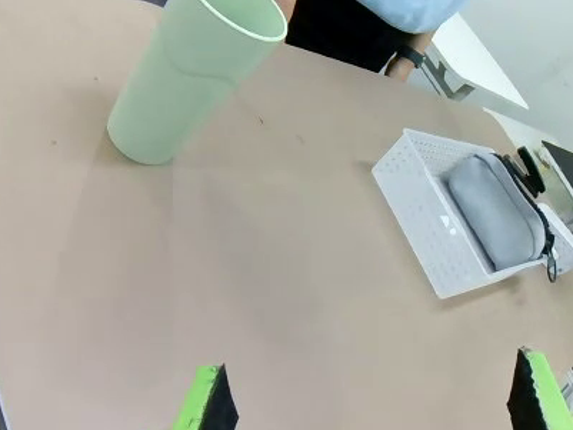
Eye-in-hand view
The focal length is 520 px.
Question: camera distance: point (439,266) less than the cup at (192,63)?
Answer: Nope.

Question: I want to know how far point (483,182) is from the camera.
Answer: ~73.7 centimetres.

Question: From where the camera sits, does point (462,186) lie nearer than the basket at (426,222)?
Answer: Nope.

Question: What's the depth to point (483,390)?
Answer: ~53.9 centimetres.

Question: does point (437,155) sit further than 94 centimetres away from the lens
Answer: Nope.

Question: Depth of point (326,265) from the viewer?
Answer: ~50.3 centimetres.

